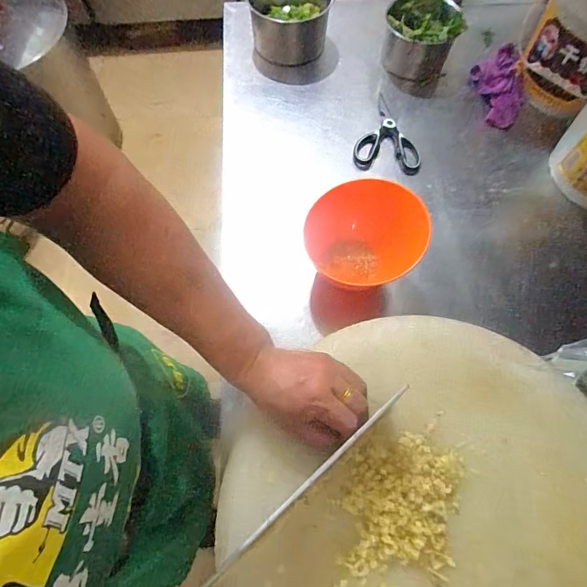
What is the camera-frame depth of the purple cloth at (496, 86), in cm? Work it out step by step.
Edge pixels: (500, 46), (509, 128)
Physical size parallel to the image plane ≈ 16.3 cm
Apparent size = √((509 - 500)² + (128 - 46)²) = 82 px
Focal length ≈ 390 px
Distance = focal length · physical size / apparent size = 390 · 16.3 / 82 = 77.5 cm
